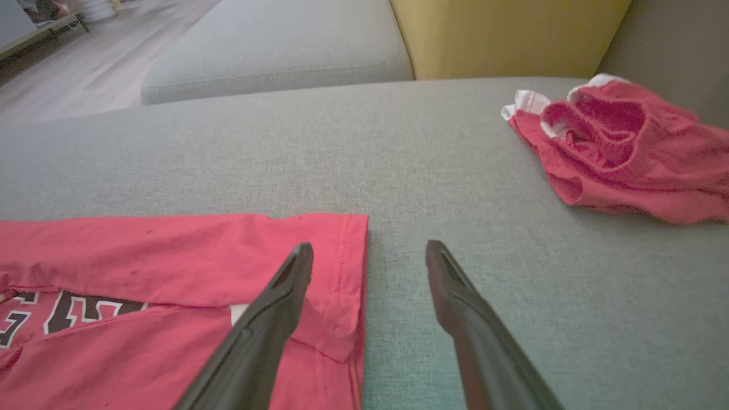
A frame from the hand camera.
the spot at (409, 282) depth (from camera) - 18.4 cm.
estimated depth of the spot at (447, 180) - 23.6 cm.
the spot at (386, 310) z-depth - 17.5 cm.
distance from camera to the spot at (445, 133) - 27.9 cm.
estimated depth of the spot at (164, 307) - 17.1 cm.
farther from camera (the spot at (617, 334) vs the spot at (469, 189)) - The spot at (469, 189).
